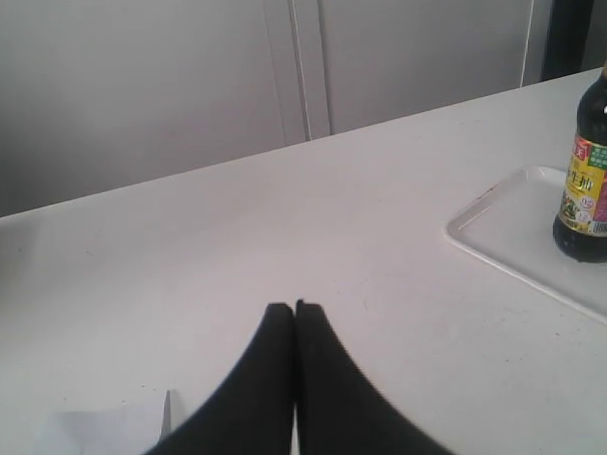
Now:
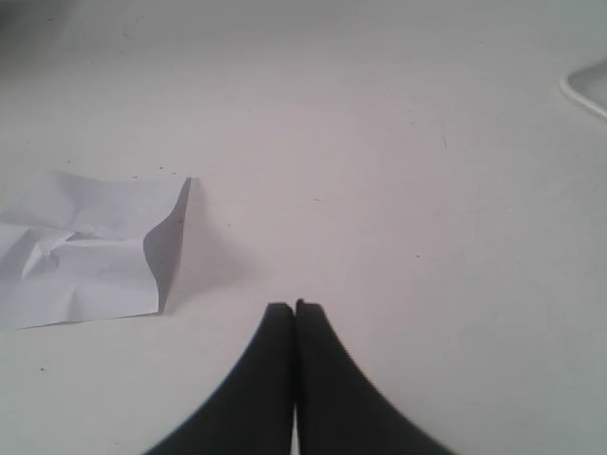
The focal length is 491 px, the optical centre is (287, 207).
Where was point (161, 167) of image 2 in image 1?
[144, 386]
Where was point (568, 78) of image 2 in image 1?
[447, 227]
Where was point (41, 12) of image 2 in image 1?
[10, 243]
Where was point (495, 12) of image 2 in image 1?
[384, 168]
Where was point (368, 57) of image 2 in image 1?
[293, 234]
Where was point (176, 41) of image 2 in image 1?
[134, 250]
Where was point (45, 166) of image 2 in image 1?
[46, 409]
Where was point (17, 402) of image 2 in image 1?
out of view
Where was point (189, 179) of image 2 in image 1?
[168, 393]
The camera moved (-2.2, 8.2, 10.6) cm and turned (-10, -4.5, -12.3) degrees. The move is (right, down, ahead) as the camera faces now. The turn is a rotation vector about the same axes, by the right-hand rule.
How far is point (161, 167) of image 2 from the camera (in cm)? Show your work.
Match in image 1: (144, 386)
Lens distortion: small
With the camera's turn undone = (144, 386) rotated by (10, 4.5, 12.3) degrees = (166, 264)
Shift in y = 264 − 167 = 97 px
Pixels from centre = 264 − 207 = 57 px
Depth = (focal length × move down − pixels from centre × move ahead) ÷ shift = (491 × 8.2 − 57 × 10.6) ÷ 97 = (4026.2 − 604.2) ÷ 97 = 3422 ÷ 97 = 35.3 cm
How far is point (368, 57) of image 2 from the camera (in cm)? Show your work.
Match in image 1: (293, 234)
Lens distortion: small
With the camera's turn undone = (293, 234) rotated by (10, 4.5, 12.3) degrees = (335, 153)
Shift in y = 153 − 57 = 96 px
Pixels from centre = 153 − 207 = -54 px
Depth = (focal length × move down − pixels from centre × move ahead) ÷ shift = (491 × 8.2 − (-54) × 10.6) ÷ 96 = (4026.2 − (-572.4)) ÷ 96 = 4598.6 ÷ 96 = 47.9 cm
